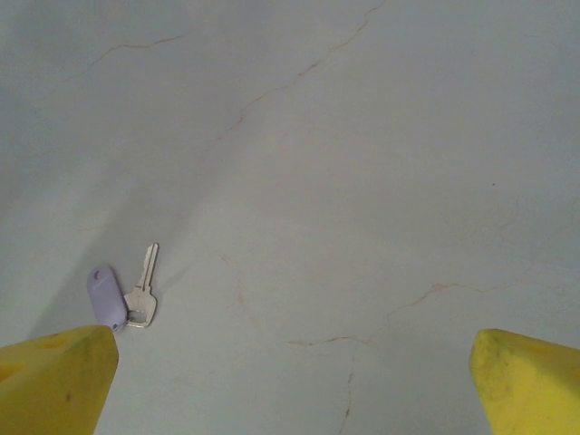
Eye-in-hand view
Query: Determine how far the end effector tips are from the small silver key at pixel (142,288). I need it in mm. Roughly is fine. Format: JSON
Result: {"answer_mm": 160}
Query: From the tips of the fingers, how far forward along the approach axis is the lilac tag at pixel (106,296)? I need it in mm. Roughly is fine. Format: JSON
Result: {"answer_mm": 109}
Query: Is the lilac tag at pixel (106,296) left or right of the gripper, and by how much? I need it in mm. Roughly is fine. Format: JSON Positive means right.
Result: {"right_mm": -118}
